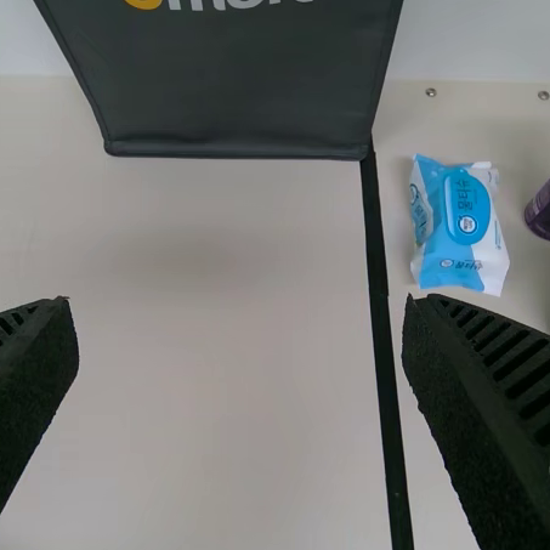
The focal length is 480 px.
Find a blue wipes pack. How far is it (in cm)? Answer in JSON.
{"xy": [460, 251], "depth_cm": 43.9}
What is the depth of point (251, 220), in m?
0.507
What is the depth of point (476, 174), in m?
0.478
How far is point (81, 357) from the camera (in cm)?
44.0
